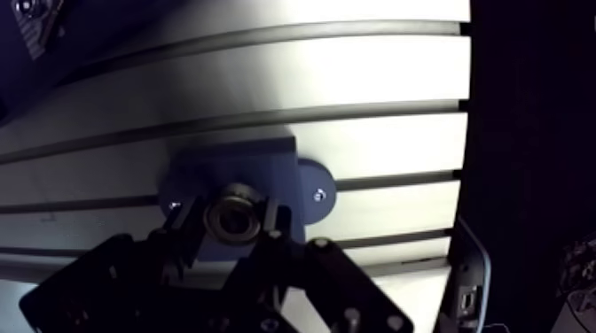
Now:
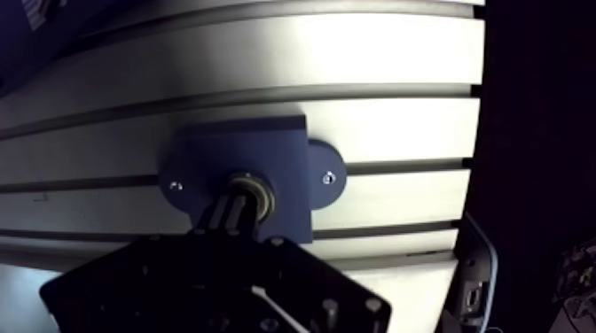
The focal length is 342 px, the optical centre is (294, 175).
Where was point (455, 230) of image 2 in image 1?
[448, 238]
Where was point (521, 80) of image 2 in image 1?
[516, 77]
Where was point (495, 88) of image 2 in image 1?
[491, 86]
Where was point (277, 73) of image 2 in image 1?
[272, 97]
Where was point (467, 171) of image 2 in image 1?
[458, 182]
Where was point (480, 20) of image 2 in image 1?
[466, 37]
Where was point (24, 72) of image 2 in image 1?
[27, 100]
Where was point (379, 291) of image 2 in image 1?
hidden
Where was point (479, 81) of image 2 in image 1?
[466, 97]
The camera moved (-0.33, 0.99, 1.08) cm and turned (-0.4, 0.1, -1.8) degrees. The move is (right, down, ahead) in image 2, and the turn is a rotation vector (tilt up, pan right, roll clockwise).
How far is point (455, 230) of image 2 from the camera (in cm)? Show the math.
In image 1: (448, 238)
Lens distortion: too large to triangulate
Depth by eye ~ 23.3 cm
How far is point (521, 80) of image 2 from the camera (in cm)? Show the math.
In image 1: (516, 77)
Lens distortion: too large to triangulate
Depth by eye ~ 103.1 cm
